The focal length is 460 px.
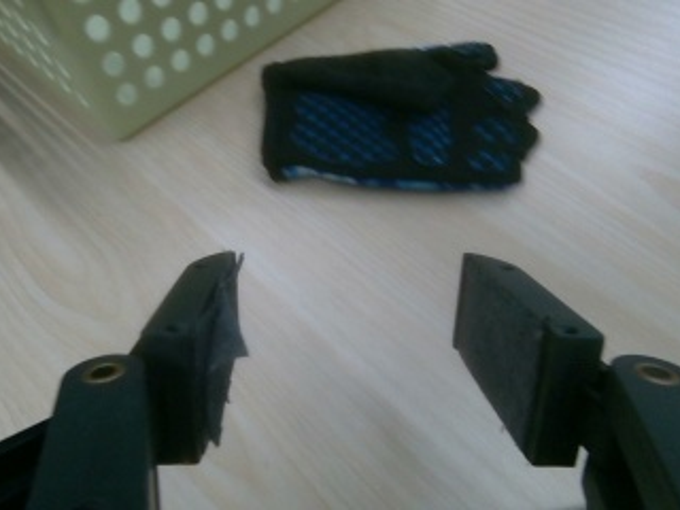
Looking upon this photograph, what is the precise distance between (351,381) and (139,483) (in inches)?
4.33

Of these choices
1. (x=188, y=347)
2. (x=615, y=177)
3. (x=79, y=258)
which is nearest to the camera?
(x=188, y=347)

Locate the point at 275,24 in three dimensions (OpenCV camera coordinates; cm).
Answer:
(-3.4, -11.9, 23.6)

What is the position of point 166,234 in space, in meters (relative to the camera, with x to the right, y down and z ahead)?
(-0.070, -0.008, 0.183)

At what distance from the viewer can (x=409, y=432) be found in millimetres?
145

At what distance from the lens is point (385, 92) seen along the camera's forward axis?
203 mm

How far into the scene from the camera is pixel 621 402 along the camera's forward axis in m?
0.06

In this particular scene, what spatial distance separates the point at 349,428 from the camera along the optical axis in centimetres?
14.5

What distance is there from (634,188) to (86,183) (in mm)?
232

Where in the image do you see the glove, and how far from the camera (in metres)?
(398, 117), 0.205 metres

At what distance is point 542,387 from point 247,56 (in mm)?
218

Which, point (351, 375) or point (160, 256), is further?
point (160, 256)

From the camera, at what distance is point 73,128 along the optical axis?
0.21m

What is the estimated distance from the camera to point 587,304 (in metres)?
0.17

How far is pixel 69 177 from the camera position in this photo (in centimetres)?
19.9

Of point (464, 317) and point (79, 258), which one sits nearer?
point (464, 317)

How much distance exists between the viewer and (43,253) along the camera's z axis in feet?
0.58

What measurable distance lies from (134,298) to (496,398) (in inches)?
5.25
